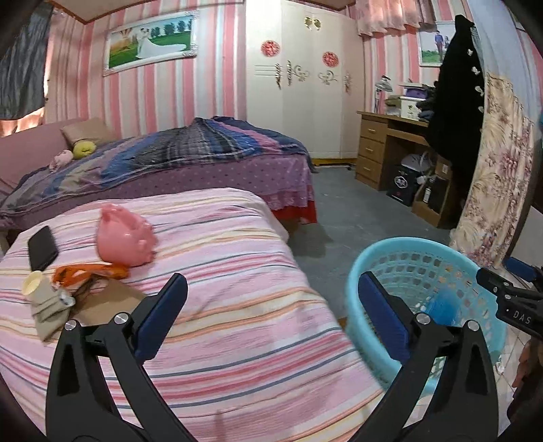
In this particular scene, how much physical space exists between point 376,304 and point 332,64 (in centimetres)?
276.6

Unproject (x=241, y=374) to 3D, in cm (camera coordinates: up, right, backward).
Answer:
(-12.7, -2.4, -13.2)

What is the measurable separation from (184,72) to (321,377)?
2.988 m

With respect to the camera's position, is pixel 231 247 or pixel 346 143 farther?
pixel 346 143

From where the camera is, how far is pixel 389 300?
7.7 cm

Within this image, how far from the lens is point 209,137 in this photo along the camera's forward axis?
1.010 meters

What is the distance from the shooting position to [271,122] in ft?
7.038

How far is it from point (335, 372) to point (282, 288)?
4.26 inches

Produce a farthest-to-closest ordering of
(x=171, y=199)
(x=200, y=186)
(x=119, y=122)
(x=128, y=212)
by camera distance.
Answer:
(x=119, y=122) > (x=200, y=186) > (x=171, y=199) > (x=128, y=212)

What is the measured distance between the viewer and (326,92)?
7.034 ft

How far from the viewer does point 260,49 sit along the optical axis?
5.637 feet

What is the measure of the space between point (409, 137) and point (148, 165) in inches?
70.26

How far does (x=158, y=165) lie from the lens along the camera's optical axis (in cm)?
76.6

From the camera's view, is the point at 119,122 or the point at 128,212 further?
the point at 119,122

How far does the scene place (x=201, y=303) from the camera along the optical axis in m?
0.195

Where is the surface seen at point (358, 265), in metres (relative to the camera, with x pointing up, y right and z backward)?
(-0.059, 0.105, -0.235)

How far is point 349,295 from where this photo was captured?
19.5 cm

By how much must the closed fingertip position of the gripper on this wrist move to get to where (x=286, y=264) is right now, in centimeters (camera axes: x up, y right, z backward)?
(-2.5, 1.9, -12.6)

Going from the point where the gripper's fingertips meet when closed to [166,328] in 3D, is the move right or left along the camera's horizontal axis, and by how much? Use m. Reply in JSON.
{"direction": "left", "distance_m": 0.048}

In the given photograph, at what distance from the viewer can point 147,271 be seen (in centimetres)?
23.1

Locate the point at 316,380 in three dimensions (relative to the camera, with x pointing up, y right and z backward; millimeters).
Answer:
(-129, 35, -125)

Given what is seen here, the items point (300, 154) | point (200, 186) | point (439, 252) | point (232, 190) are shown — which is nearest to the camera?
point (439, 252)

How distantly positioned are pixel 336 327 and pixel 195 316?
13.8cm

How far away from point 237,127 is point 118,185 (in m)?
1.134

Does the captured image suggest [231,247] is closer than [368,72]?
Yes

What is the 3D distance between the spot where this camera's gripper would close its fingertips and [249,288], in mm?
97

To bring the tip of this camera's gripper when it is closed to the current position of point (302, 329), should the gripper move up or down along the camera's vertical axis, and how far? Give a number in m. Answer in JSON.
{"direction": "down", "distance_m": 0.070}
